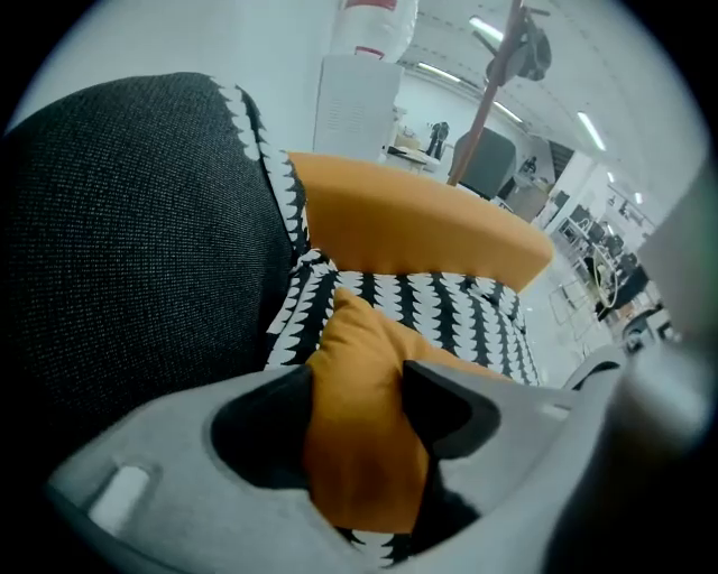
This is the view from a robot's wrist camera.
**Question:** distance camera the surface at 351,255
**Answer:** 283 millimetres

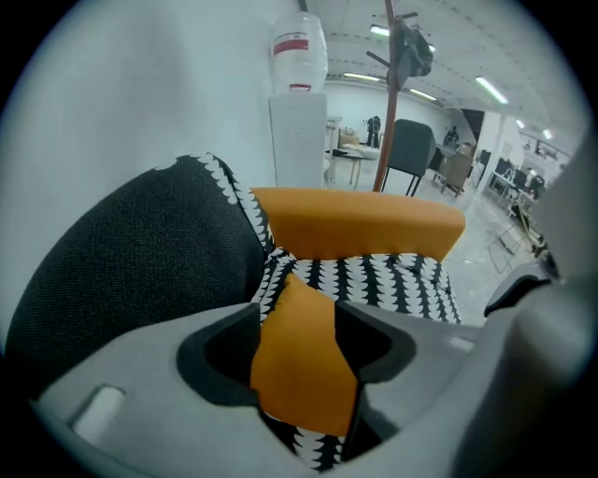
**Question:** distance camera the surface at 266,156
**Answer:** 609 millimetres

